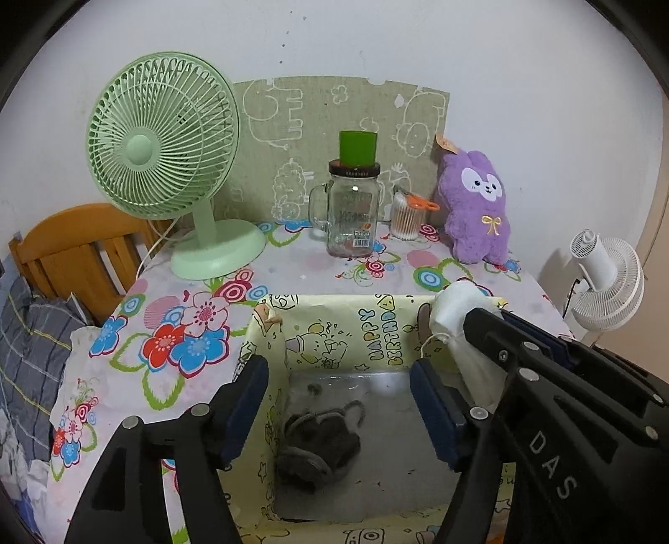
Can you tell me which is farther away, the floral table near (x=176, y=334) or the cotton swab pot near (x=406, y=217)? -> The cotton swab pot is deeper.
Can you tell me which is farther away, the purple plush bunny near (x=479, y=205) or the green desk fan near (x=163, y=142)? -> The purple plush bunny is deeper.
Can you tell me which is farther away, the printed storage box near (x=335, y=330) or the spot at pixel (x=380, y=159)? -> The spot at pixel (x=380, y=159) is deeper.
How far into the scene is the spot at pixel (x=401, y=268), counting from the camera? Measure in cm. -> About 37.5 centimeters from the camera.
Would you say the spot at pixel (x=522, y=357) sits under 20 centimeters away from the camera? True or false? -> True.
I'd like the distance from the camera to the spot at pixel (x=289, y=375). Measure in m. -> Its depth is about 0.218 meters.
